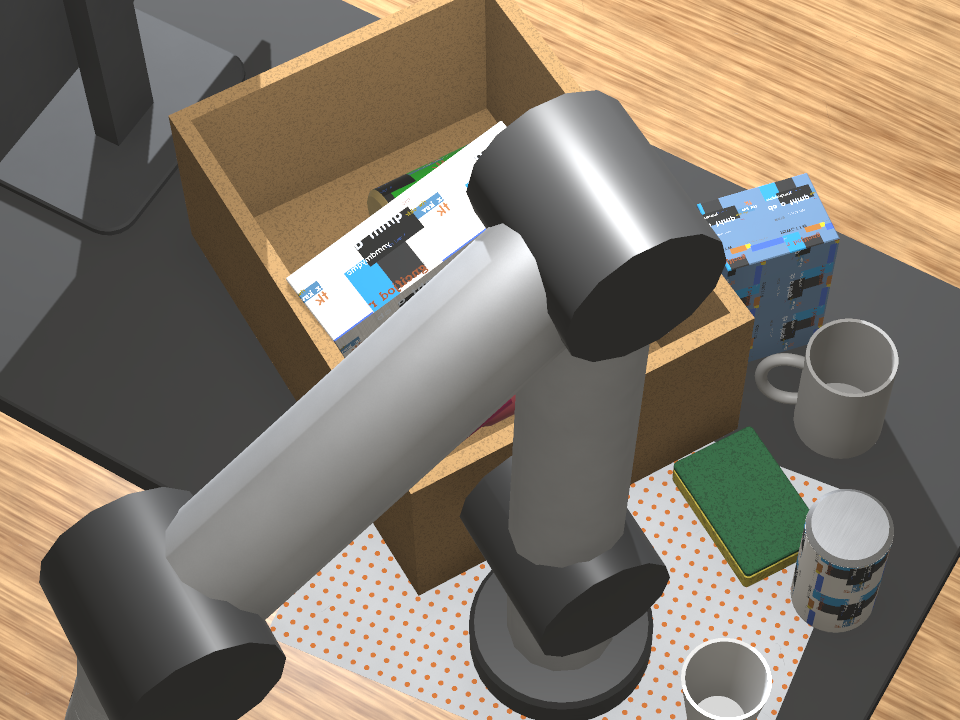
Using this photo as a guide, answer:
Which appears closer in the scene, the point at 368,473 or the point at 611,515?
the point at 368,473

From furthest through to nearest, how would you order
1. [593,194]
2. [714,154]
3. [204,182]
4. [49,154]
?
[714,154]
[49,154]
[204,182]
[593,194]

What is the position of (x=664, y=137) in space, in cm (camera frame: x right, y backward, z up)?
(25.1, -335.0, 30.3)

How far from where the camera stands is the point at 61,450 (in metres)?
3.107

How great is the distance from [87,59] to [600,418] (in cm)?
71.8

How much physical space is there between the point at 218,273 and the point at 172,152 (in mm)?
135

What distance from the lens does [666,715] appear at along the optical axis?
1890mm

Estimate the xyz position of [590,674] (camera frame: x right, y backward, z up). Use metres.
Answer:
(0.084, -1.871, -0.239)

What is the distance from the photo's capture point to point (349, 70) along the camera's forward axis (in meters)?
2.039

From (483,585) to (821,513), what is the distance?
269 mm

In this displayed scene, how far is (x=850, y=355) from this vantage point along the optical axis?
1.999 meters

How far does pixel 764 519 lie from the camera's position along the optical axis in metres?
1.948

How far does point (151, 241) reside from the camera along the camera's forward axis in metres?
2.124

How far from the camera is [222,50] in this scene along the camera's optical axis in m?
2.219

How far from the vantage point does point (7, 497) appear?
3073 mm

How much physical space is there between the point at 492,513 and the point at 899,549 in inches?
15.12

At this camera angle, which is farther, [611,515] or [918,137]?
[918,137]
